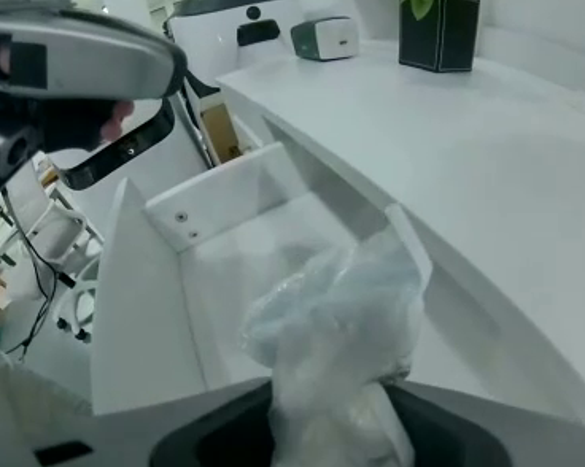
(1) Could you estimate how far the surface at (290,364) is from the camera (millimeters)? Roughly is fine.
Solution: approx. 91 millimetres
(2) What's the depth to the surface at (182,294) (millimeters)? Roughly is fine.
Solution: approx. 262 millimetres
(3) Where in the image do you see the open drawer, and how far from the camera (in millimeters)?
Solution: (216,223), 317 millimetres
